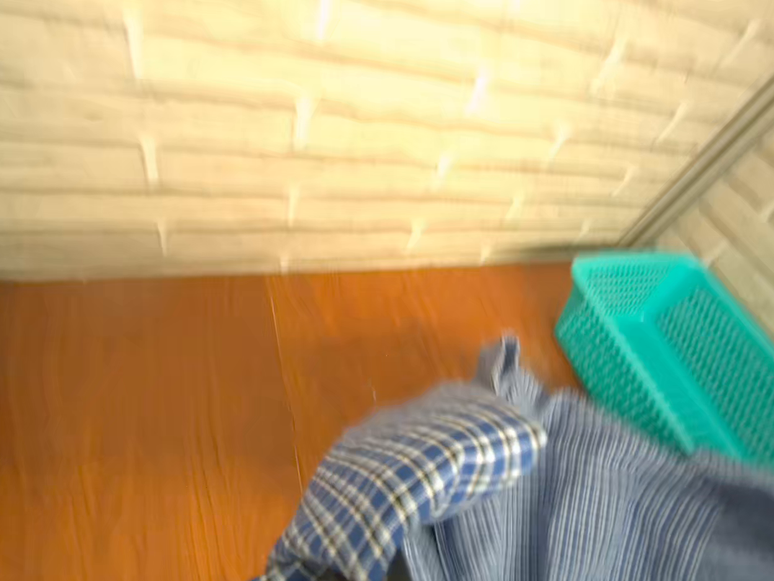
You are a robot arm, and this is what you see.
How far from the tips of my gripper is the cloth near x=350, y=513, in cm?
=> 1.5
